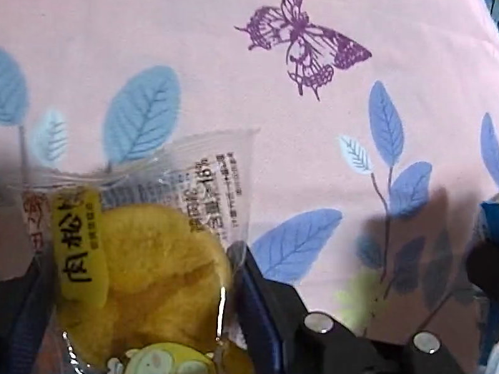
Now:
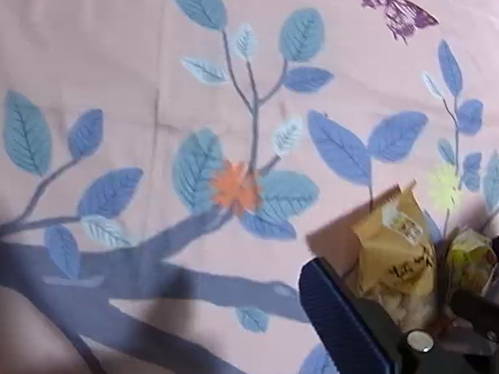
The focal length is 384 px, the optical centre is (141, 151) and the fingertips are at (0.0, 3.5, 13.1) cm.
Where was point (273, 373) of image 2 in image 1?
out of view
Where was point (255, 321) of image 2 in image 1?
out of view
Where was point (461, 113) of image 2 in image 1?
[396, 191]
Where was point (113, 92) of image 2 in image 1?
out of view
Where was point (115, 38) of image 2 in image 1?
out of view
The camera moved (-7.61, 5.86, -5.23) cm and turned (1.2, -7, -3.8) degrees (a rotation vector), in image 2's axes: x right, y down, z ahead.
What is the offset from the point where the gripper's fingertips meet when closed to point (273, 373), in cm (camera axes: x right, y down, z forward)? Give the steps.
Match in image 1: out of view, so can't triangulate
Estimated depth ≈ 16.2 cm
Right of the camera ≈ 6.7 cm
Down from the camera ≈ 11.2 cm
From the fingertips = (right, down, depth) - fingertips = (6.7, 11.2, 16.2) - (0.0, 3.5, 13.1) = (6.7, 7.7, 3.1) cm
Is that point where the fingertips would close? no
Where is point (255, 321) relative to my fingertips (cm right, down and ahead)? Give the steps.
Match in image 1: out of view, so can't triangulate
Estimated depth ≈ 17.0 cm
Right of the camera ≈ 5.6 cm
Down from the camera ≈ 8.4 cm
From the fingertips = (right, down, depth) - fingertips = (5.6, 8.4, 17.0) - (0.0, 3.5, 13.1) = (5.6, 4.9, 3.9) cm
Is that point where the fingertips would close? no
